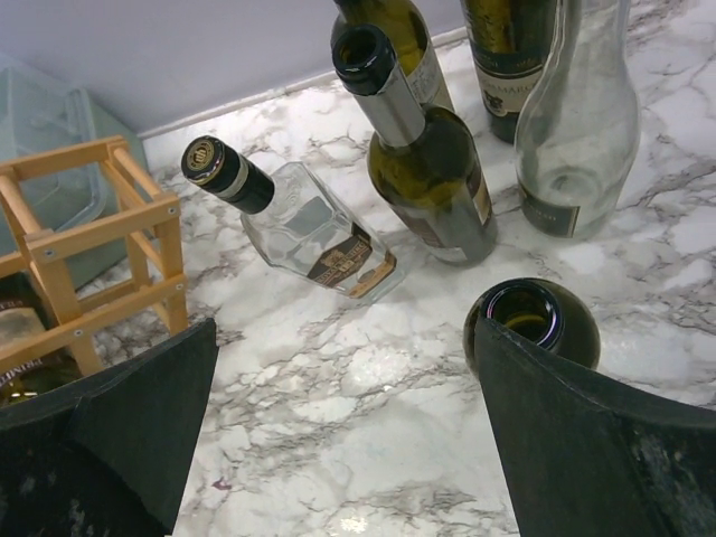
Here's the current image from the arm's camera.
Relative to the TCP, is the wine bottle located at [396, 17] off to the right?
Yes
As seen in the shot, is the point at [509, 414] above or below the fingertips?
Below
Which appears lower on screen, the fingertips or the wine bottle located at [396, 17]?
The fingertips
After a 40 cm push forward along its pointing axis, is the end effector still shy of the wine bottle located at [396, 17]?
No
